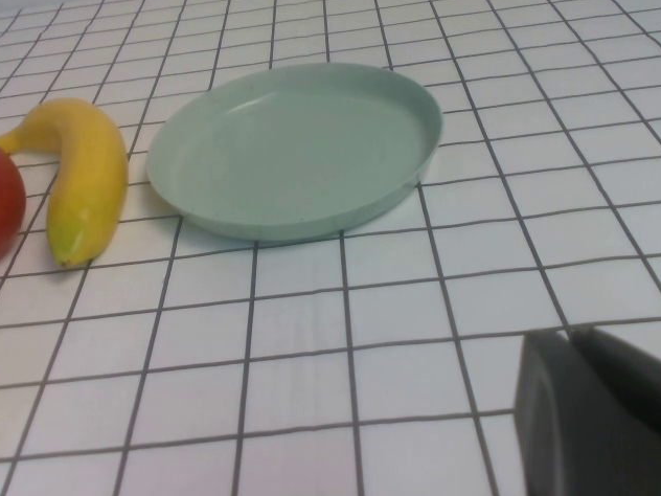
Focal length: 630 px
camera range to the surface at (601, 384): 9.3 centimeters
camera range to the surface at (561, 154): 36.1 centimeters
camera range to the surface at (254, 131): 41.4 centimeters
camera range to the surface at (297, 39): 51.7 centimeters
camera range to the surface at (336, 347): 27.8 centimeters
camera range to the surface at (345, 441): 24.3 centimeters
